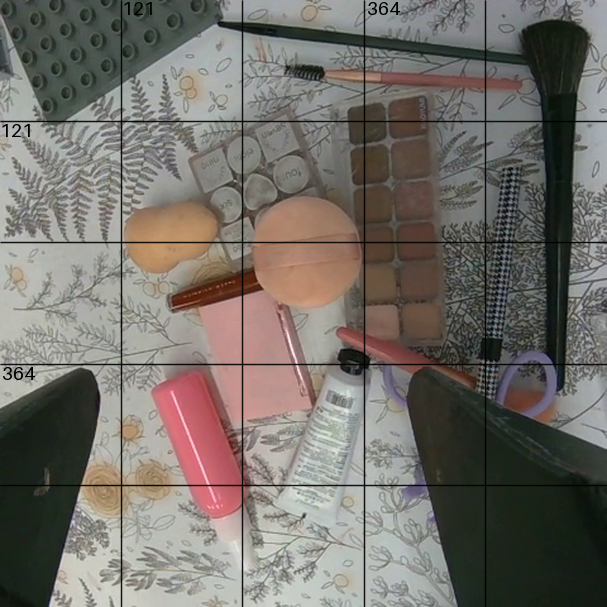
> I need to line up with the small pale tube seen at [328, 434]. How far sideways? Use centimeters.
4.1 cm right.
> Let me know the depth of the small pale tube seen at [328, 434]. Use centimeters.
Approximately 30.7 cm.
